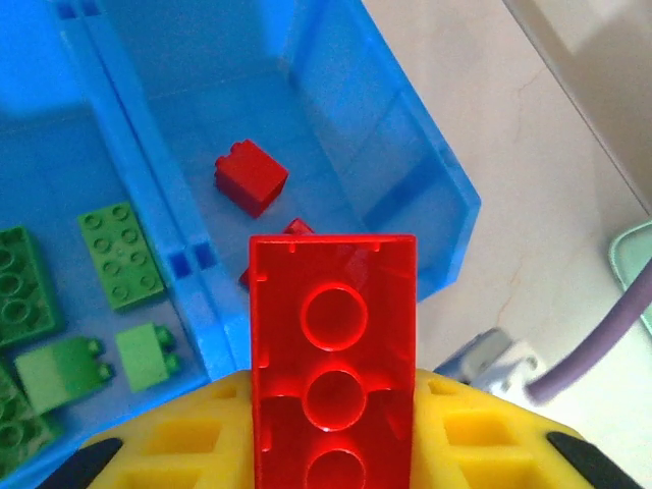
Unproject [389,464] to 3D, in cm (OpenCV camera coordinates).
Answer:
(1.1, 4.0, 7.2)

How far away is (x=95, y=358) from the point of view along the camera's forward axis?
23.8 cm

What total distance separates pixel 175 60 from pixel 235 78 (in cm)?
5.6

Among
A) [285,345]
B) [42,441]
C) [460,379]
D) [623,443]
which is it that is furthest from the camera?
[623,443]

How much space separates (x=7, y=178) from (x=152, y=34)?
5.18 inches

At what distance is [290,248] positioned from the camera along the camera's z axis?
0.068 m

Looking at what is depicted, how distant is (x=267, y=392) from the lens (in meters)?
0.068

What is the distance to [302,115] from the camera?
1.081 ft

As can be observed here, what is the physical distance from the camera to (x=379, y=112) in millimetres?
253

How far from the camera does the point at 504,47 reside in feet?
1.439

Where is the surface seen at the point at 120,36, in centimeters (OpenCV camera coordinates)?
(-12.5, -12.6, 24.0)

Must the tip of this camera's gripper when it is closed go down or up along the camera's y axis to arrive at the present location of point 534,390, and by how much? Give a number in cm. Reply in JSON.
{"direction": "down", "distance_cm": 2.5}

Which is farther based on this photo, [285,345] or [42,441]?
[42,441]

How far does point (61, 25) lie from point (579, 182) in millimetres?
445

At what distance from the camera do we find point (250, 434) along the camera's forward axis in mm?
65

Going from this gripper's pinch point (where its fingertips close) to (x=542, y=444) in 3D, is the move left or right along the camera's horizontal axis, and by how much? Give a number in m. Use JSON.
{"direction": "right", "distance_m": 0.031}

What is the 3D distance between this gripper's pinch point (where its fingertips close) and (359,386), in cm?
2.8

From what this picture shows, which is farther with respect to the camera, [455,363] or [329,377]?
[455,363]

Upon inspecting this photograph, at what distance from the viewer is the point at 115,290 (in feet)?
0.774

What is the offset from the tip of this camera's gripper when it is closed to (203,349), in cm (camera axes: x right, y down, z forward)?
(-5.2, 0.9, 7.1)

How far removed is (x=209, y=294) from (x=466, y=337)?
22.7 cm

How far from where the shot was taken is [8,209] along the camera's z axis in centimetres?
25.0

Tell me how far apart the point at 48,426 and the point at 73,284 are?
82 millimetres

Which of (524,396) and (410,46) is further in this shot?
(410,46)

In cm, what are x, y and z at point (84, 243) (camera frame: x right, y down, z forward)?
(-15.6, 0.0, 25.6)

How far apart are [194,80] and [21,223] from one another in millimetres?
153

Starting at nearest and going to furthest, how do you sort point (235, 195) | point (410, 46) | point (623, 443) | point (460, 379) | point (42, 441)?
1. point (460, 379)
2. point (42, 441)
3. point (235, 195)
4. point (623, 443)
5. point (410, 46)
